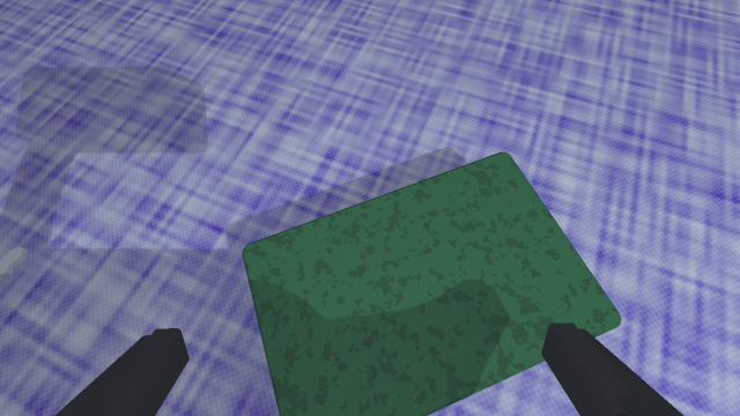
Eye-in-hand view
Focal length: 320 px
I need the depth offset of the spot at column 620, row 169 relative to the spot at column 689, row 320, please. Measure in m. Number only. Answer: 0.03
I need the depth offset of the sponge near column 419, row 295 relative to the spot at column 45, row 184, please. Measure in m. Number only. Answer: -0.05
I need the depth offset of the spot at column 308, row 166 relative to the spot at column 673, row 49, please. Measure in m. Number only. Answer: -0.03
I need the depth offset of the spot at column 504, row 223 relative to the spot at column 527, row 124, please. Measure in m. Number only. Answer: -0.05
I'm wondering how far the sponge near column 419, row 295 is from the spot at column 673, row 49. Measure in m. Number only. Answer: 0.22
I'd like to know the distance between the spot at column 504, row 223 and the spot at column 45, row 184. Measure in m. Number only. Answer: 0.22
